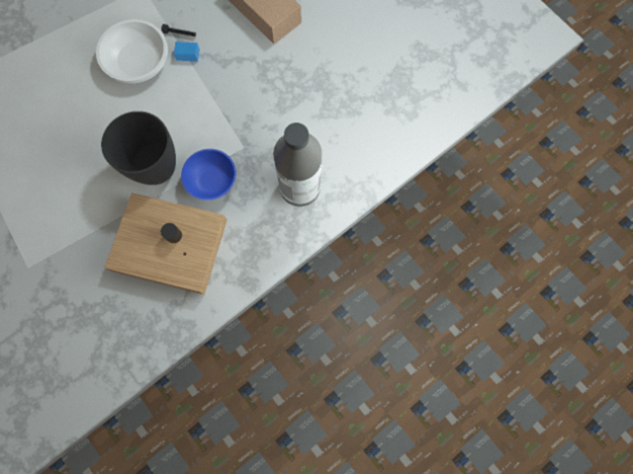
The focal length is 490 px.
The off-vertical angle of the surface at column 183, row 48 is 89 degrees.
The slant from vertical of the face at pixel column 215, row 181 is 90 degrees.
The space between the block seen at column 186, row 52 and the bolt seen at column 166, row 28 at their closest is 2 centimetres.
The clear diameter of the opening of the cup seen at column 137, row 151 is 9 centimetres.
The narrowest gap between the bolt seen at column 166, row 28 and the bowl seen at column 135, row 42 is 1 centimetre.
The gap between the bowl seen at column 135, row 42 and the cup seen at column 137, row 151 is 9 centimetres.
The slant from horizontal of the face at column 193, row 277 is 0 degrees.
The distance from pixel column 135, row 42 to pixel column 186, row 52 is 10 centimetres.
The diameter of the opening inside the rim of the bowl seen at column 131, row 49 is 10 centimetres.
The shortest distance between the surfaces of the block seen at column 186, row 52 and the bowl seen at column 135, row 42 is 1 centimetre.
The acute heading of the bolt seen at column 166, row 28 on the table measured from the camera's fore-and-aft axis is 80 degrees.
